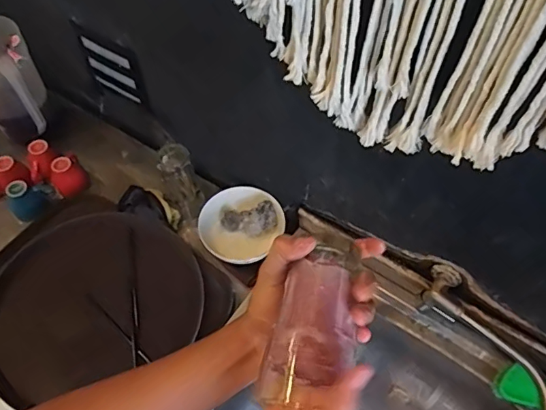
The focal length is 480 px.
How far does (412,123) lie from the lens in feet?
1.531

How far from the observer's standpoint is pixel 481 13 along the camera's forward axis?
35.6 cm

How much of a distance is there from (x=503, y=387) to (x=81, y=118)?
3.221 feet

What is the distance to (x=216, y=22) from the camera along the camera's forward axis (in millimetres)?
849

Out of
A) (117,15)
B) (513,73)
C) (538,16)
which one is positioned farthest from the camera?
(117,15)

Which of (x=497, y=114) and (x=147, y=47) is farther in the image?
(x=147, y=47)

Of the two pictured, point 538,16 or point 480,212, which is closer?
point 538,16

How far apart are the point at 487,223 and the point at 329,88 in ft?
0.929

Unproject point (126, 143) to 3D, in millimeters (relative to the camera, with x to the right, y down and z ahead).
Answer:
(-301, -127, 997)

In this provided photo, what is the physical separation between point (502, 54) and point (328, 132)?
1.100 ft

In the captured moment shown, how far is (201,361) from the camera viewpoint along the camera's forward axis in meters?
0.420

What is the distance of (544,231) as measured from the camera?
1.804 feet

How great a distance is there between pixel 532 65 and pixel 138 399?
410 millimetres

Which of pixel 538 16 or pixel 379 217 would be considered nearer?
pixel 538 16

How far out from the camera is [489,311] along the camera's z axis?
71.3cm

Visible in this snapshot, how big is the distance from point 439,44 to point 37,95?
2.664ft

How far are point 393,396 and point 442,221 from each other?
1.238 ft

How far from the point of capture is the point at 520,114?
0.387 metres

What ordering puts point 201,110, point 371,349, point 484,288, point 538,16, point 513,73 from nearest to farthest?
point 538,16
point 513,73
point 484,288
point 371,349
point 201,110

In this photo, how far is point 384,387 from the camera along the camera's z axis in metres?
0.853

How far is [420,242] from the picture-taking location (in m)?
0.714

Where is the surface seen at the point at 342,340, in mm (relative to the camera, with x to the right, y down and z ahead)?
(54, 105, 369)

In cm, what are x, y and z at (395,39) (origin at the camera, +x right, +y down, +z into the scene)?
(10.7, -14.4, 41.2)
